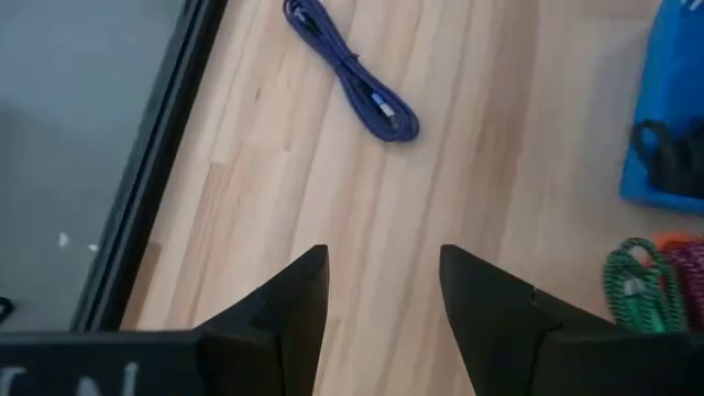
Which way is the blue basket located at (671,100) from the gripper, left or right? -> Right.
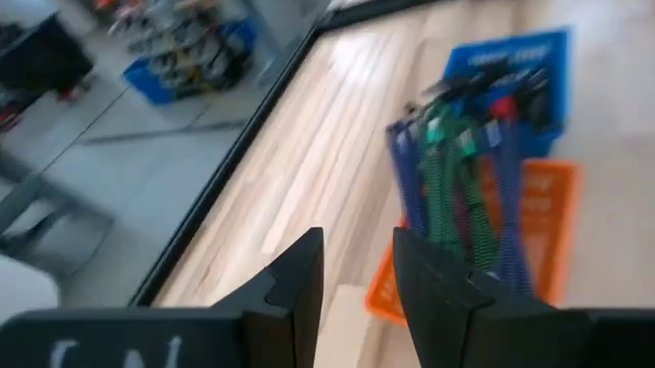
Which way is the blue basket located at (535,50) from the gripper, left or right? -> Right.
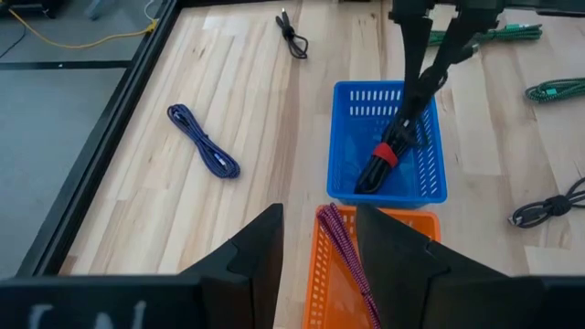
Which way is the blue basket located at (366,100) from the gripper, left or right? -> Right.
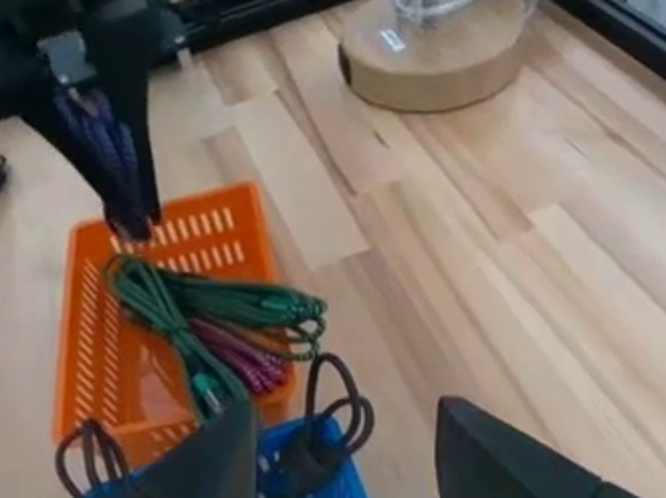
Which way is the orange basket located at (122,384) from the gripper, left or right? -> Left.
